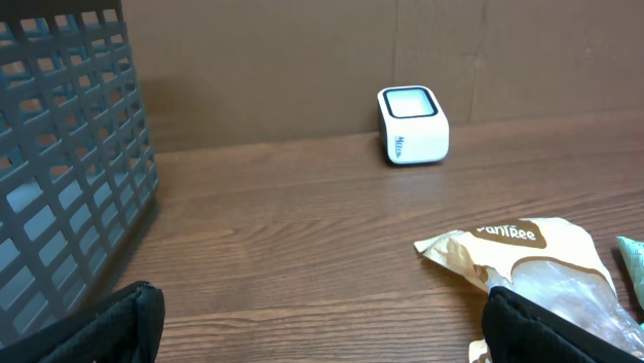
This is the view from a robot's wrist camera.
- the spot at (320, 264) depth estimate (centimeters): 33.8
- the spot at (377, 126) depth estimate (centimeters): 62.4
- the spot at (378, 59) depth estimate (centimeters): 56.6
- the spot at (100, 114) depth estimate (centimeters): 30.5
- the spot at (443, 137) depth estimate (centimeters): 47.9
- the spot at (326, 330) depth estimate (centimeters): 27.2
